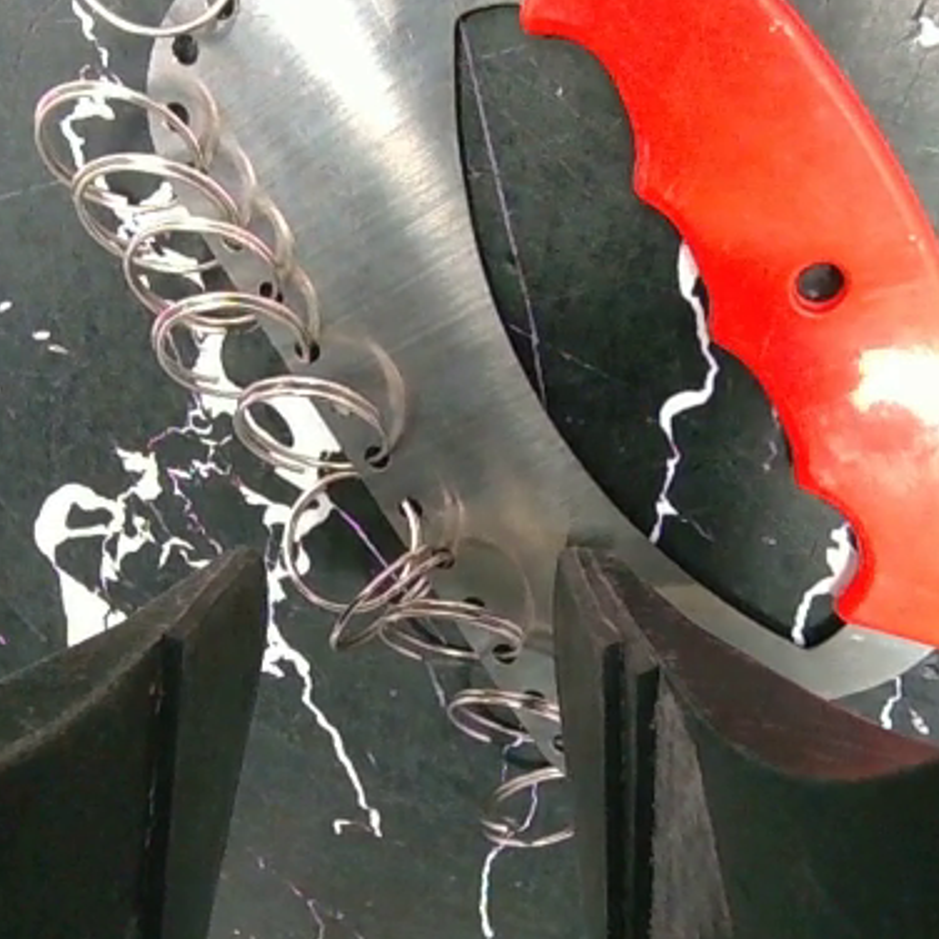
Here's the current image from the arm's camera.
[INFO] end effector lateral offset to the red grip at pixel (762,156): Right 5 cm.
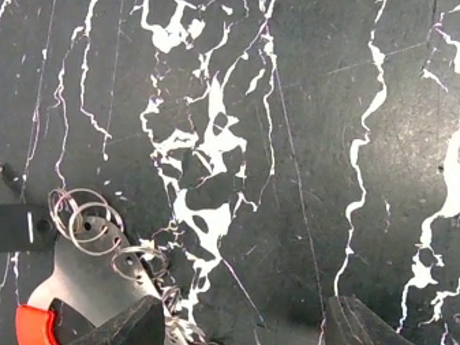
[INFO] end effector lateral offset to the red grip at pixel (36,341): Left 10 cm.
